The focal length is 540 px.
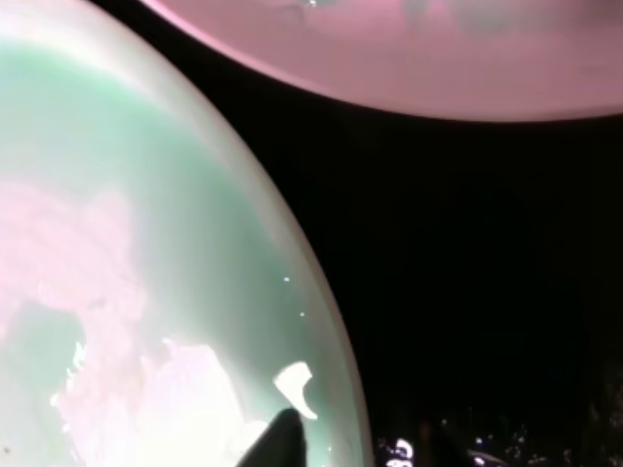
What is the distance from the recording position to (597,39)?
0.08 meters

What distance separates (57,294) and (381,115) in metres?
0.08

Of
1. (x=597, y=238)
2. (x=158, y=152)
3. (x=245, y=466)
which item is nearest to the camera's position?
(x=245, y=466)

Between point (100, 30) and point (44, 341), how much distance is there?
0.07 m

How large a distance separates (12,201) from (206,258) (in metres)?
0.05

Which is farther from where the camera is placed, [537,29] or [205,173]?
[205,173]

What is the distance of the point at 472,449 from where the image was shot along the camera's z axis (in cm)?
10.2

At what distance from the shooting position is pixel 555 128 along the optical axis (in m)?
0.09

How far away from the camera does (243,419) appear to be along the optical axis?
4.46 inches

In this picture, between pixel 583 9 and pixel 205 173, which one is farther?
pixel 205 173

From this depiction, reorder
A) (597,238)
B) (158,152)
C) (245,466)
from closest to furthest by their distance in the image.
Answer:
(245,466)
(597,238)
(158,152)

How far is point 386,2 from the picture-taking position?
9.3cm

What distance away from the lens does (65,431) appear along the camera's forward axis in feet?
0.42

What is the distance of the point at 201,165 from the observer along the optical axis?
0.11 meters

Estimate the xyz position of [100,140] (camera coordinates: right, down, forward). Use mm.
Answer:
(-43, -19, 115)

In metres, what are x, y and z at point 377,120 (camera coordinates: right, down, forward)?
(0.012, -0.021, 0.099)

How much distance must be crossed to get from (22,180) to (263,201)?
2.22 inches

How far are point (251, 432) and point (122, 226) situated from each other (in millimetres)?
51

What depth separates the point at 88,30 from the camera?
0.11 metres

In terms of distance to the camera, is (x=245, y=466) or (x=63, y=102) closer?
(x=245, y=466)

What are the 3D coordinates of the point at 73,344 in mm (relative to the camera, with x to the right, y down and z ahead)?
(-53, 25, 124)

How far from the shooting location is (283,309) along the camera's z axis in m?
0.11
